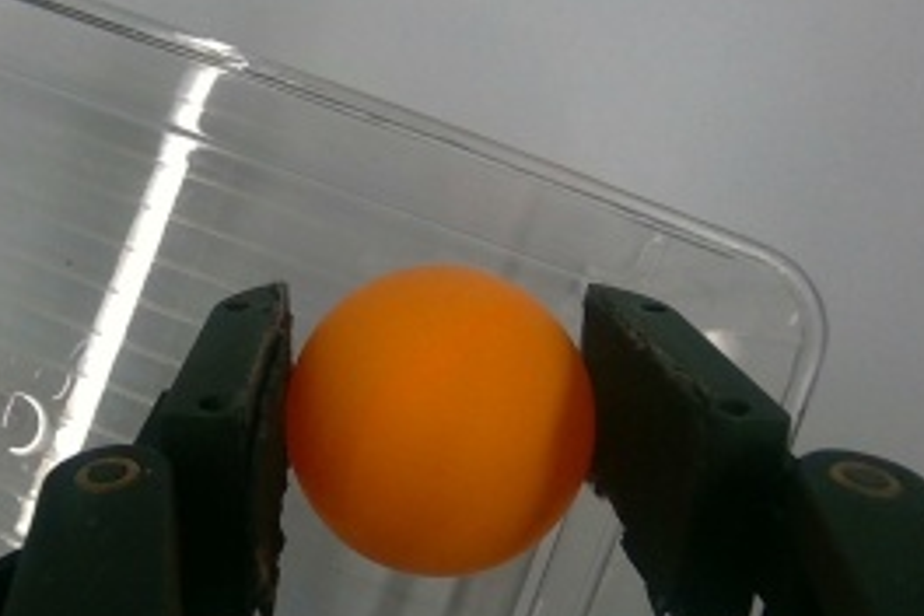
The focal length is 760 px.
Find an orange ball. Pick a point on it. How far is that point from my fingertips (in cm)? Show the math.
Where the fingertips would meet: pixel (435, 348), depth ≈ 11.4 cm
Orange ball: pixel (439, 390), depth ≈ 7.8 cm
Forward = object depth - fingertip depth = 7.8 - 11.4 = -3.6 cm
Right of the fingertips ≈ -0.3 cm
Down from the fingertips ≈ 0.2 cm
Distance = √(forward² + right² + down²) = √((-3.6)² + (-0.3)² + 0.2²) = 3.6 cm
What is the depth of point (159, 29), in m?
0.183
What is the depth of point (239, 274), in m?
0.180
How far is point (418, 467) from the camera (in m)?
0.077
